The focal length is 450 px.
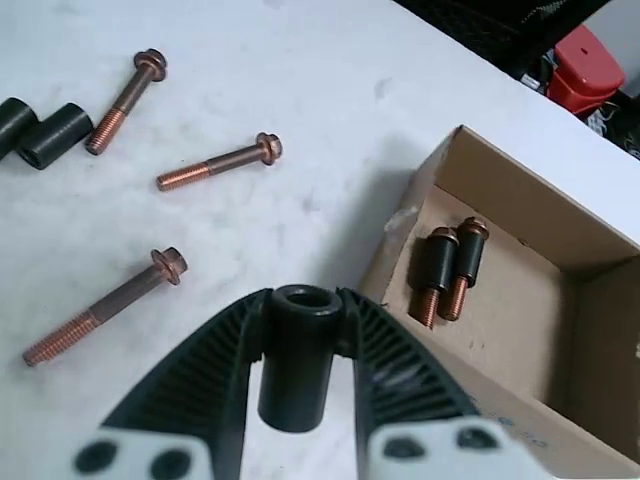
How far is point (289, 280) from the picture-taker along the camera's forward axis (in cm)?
24.5

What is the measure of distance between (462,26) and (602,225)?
1.432 ft

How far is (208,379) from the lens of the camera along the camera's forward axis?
94 millimetres

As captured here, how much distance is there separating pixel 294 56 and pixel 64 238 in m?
0.207

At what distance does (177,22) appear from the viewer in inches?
12.14

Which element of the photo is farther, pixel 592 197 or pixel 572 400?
pixel 592 197

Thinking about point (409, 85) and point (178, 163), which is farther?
point (409, 85)

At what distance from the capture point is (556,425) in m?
0.213

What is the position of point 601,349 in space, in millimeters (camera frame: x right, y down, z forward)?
(168, 68, 280)

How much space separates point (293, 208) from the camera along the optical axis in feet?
0.883

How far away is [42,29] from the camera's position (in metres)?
0.266

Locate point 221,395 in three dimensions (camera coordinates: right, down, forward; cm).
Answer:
(-2.1, 3.1, 8.9)

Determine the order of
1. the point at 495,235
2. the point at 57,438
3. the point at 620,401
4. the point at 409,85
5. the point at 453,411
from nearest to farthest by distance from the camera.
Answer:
the point at 453,411
the point at 57,438
the point at 620,401
the point at 495,235
the point at 409,85

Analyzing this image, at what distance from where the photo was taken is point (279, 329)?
0.389 ft

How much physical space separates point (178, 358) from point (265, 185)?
18.0 centimetres

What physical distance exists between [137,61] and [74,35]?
4.6 cm

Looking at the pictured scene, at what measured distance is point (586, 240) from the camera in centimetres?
30.4

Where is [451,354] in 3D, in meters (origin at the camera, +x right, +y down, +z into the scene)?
(0.055, 0.052, 0.205)

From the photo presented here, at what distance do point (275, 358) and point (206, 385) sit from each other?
3.2 cm

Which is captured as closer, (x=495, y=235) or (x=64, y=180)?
(x=64, y=180)

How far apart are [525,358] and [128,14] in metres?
0.335

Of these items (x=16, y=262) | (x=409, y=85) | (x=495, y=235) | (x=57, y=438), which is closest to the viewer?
(x=57, y=438)

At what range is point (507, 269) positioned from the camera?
0.309m
